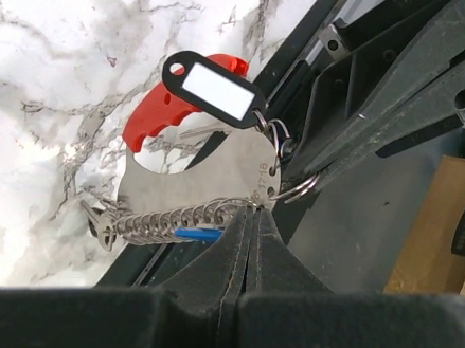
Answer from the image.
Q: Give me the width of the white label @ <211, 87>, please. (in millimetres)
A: 13 millimetres
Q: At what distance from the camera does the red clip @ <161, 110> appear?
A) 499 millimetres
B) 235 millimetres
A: B
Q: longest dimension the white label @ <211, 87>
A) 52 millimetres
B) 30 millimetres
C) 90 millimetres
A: B
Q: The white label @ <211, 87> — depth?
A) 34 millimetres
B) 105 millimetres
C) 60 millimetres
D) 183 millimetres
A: D
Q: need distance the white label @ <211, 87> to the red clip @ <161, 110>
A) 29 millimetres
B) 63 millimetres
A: B
